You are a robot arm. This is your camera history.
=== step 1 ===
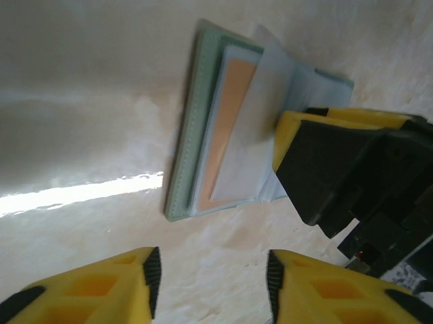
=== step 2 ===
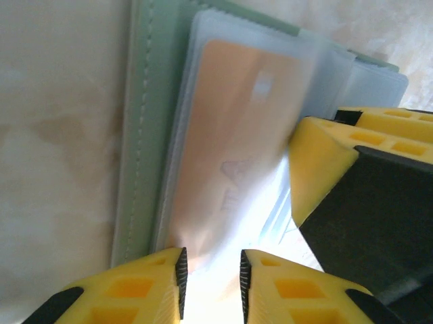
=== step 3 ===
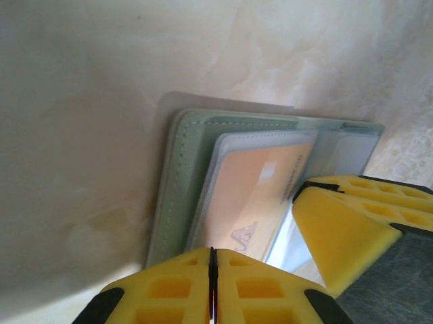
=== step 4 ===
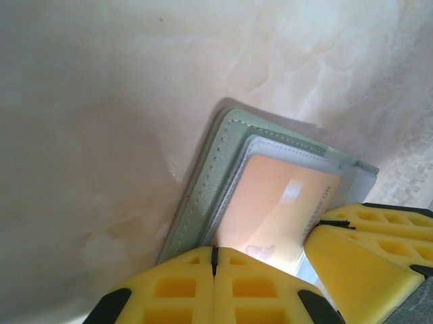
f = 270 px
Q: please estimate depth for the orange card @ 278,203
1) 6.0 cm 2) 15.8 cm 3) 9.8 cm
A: 3
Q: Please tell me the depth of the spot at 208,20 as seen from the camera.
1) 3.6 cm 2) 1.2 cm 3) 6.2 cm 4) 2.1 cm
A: 3
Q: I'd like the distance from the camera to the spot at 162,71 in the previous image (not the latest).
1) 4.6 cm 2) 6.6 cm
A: 2
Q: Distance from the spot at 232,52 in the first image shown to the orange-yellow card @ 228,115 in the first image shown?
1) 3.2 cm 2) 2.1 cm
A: 1
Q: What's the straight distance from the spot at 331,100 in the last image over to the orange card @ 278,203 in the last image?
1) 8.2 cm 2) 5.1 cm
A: 2
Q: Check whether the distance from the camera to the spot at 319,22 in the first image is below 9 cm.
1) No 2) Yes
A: 1
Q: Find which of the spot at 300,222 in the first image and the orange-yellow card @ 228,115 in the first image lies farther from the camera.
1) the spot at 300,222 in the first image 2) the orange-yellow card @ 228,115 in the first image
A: 1
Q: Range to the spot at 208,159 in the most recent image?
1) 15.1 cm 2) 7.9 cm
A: 2
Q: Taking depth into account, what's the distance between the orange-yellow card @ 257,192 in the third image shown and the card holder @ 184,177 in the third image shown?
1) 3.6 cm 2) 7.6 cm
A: 1
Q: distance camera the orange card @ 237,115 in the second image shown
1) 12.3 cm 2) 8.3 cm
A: 2
